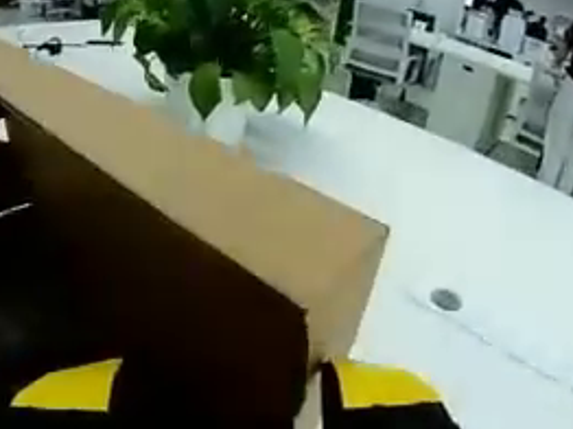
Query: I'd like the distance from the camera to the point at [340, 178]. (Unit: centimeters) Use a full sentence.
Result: The point at [340, 178] sits 73.3 cm from the camera.
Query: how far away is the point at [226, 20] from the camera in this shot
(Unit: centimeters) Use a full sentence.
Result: The camera is separated from the point at [226, 20] by 58.5 cm.
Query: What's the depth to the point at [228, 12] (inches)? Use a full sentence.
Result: Looking through the camera, the point at [228, 12] is about 22.3 in away.
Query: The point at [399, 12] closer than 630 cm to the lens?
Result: yes
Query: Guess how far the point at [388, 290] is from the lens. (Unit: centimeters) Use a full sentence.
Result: The camera sees the point at [388, 290] at a depth of 50.8 cm.
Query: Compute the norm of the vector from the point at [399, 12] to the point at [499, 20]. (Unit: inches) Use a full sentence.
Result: Measured point to point, the point at [399, 12] and the point at [499, 20] are 92.2 in apart.
